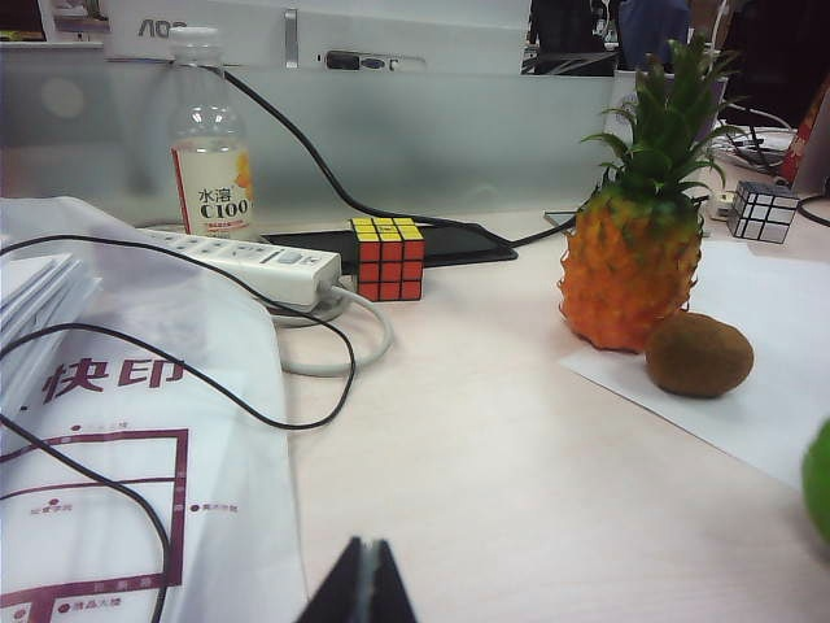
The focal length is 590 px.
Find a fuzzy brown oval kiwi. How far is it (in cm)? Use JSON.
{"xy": [700, 352], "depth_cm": 39.6}
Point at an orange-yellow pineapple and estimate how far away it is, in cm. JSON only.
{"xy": [629, 268], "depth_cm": 42.6}
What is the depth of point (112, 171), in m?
0.591
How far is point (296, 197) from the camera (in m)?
0.677
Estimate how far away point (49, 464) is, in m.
0.278
